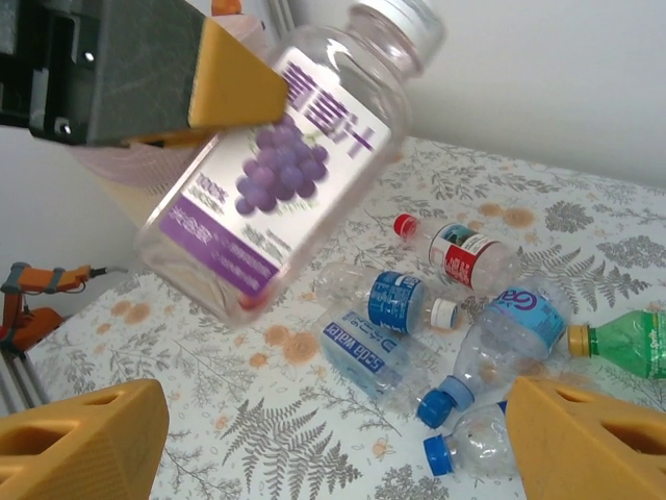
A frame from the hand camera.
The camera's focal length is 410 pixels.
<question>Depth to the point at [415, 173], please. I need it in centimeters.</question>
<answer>Close to 69.2 centimeters.</answer>
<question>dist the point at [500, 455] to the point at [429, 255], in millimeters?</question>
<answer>238 millimeters</answer>
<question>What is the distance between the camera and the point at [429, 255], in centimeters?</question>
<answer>Maybe 50.2 centimeters.</answer>
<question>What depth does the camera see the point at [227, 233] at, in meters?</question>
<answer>Estimated at 0.168 meters.</answer>
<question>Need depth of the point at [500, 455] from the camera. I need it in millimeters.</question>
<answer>The camera is 322 millimeters from the point at [500, 455].</answer>
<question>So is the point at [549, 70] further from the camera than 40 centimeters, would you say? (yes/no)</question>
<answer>yes</answer>
